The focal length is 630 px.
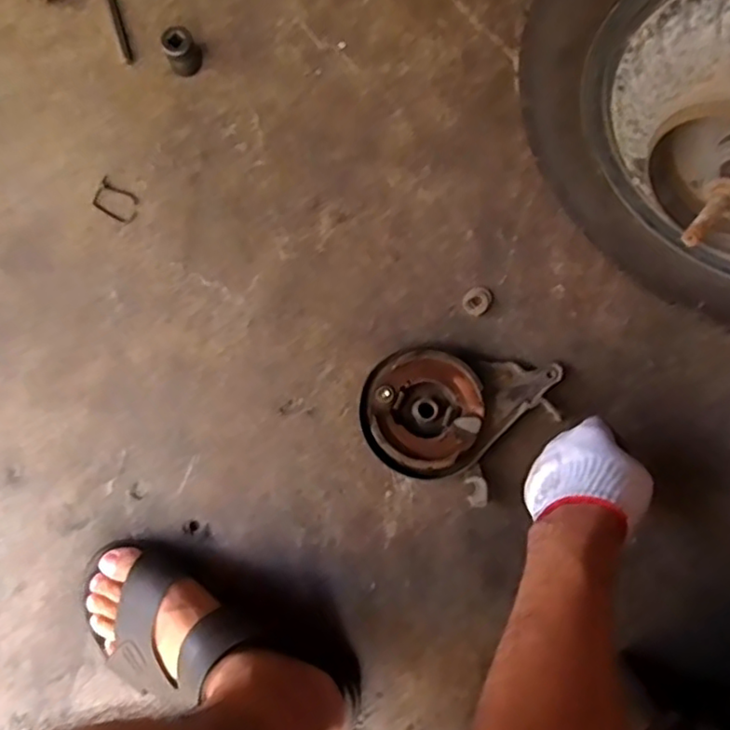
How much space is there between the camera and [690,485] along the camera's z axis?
58.5 cm

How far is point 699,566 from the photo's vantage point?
0.57m

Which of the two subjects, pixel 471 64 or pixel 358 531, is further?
pixel 471 64

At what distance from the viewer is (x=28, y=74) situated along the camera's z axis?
0.67 metres

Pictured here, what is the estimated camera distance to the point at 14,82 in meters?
0.67

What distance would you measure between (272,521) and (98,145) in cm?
42.5

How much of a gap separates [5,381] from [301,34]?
0.47 m

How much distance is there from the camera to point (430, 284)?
2.027ft

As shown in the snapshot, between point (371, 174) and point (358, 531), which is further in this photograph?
point (371, 174)

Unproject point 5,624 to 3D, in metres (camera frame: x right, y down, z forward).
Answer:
(-0.327, 0.236, 0.572)

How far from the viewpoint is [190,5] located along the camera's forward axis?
0.67 m

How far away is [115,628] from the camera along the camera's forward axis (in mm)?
530

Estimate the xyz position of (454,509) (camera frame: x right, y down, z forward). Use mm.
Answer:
(83, 134, 582)

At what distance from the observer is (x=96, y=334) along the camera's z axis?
612 millimetres

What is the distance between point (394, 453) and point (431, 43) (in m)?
0.44

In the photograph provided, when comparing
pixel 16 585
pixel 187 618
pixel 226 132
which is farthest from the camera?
pixel 226 132

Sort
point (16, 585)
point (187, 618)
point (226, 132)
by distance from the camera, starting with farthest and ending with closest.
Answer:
point (226, 132), point (16, 585), point (187, 618)

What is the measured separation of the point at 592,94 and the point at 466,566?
1.356ft

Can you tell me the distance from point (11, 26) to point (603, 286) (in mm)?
688

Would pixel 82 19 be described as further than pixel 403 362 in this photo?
Yes

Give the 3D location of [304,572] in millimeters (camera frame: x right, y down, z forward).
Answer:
(-55, 188, 571)

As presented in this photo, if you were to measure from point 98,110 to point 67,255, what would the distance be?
0.537 feet

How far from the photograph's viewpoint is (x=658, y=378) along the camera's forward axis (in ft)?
2.00
